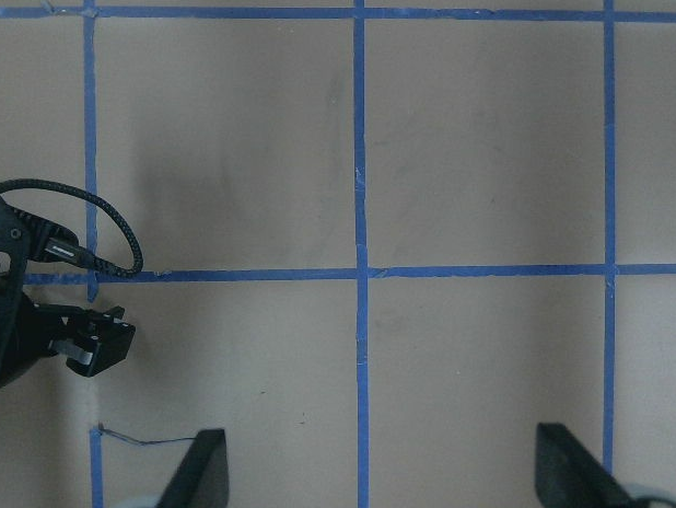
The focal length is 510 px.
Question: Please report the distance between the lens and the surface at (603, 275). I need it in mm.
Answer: The surface at (603, 275) sits 485 mm from the camera.

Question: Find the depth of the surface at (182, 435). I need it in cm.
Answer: From the lens, the surface at (182, 435) is about 47.3 cm away.

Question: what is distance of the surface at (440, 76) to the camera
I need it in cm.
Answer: From the lens, the surface at (440, 76) is about 47.2 cm away.

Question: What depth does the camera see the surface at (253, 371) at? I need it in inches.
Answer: From where the picture was taken, the surface at (253, 371) is about 18.7 in away.

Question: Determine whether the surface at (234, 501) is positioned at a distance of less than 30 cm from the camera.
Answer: no

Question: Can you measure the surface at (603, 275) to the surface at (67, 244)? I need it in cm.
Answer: The straight-line distance between the surface at (603, 275) and the surface at (67, 244) is 46.0 cm.

